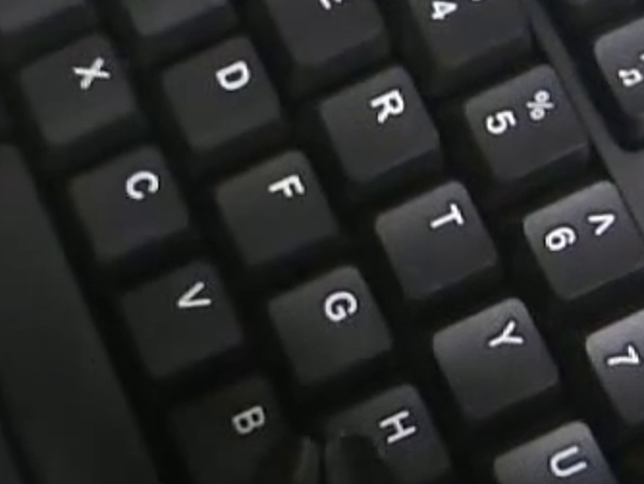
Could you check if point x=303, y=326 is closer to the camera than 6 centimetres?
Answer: no
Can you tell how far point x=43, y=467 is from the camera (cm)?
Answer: 13.3 centimetres
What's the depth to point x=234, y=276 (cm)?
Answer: 13.7 centimetres
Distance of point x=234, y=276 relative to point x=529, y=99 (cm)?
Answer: 5.0 centimetres
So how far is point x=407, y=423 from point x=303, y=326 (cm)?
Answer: 2.0 centimetres
